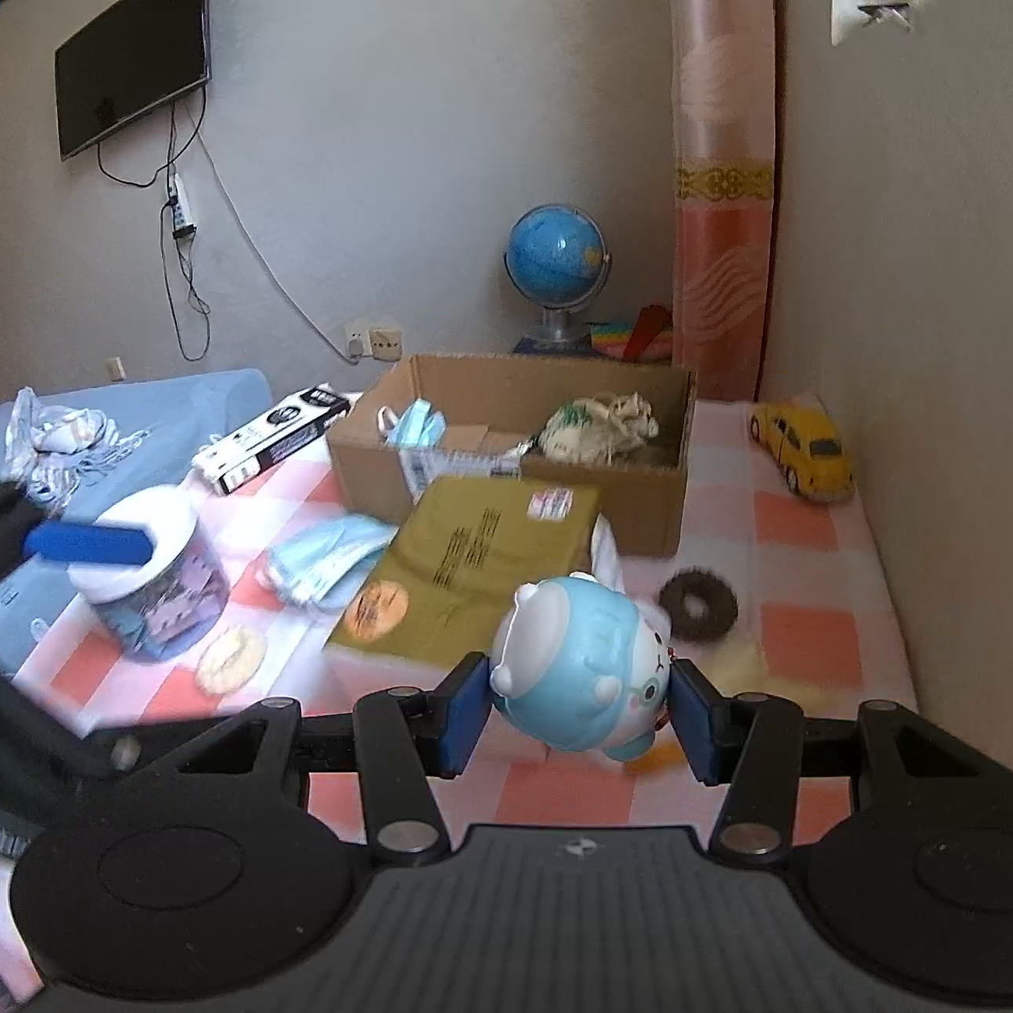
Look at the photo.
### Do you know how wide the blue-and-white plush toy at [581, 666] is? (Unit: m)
about 0.042 meters

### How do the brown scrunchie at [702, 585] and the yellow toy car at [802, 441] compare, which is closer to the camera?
the brown scrunchie

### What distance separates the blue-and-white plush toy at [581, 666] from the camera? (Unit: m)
about 0.124 meters

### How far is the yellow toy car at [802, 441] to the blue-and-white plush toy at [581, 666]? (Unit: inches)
about 12.6 inches

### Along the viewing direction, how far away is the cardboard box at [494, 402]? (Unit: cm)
about 44.6 centimeters

